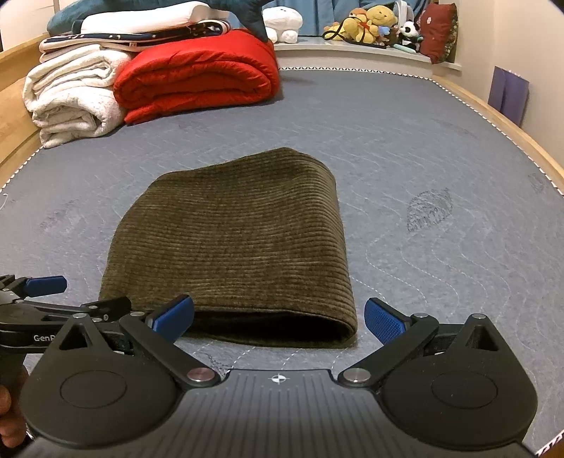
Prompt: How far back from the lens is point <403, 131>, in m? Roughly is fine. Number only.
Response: 0.62

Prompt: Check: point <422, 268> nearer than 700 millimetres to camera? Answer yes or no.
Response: yes

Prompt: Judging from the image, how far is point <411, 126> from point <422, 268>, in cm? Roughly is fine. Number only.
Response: 52

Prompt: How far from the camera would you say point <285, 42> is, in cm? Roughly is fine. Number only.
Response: 106

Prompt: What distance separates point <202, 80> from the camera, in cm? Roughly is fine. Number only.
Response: 72

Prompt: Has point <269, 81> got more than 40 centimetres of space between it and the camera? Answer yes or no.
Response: yes

